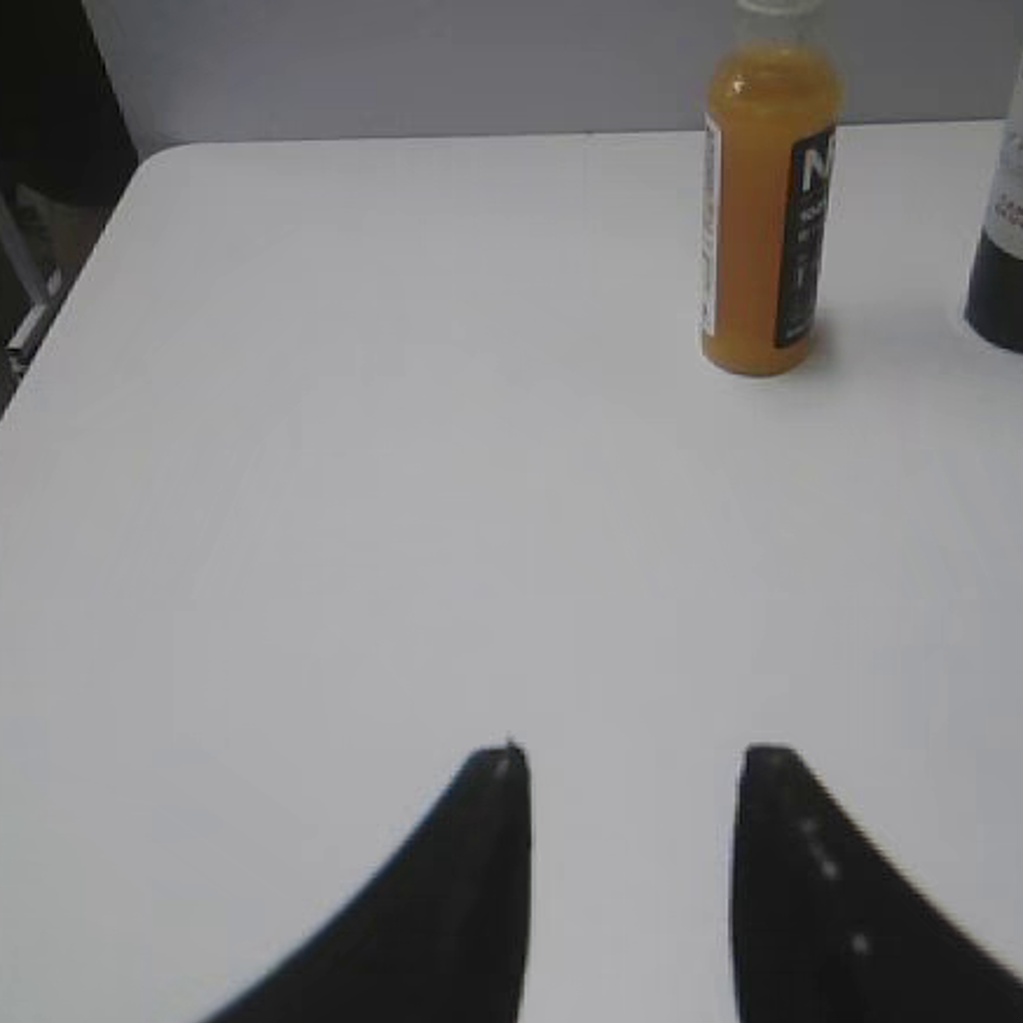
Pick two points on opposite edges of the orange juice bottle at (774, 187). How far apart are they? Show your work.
Physical size ≈ 4.9 cm
Edge pixels: (704, 184), (828, 190)
Apparent size = √((828 - 704)² + (190 - 184)²) = 124 px
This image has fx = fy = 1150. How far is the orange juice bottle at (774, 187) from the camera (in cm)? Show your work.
Distance = focal length × physical size / apparent size = 1150 × 4.9 / 124 = 45.4 cm
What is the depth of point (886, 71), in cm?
63.4
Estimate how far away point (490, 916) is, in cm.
9.1
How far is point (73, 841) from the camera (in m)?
0.35
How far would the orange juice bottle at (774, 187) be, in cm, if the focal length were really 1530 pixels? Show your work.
Distance = focal length × physical size / apparent size = 1530 × 4.9 / 124 = 60.5 cm
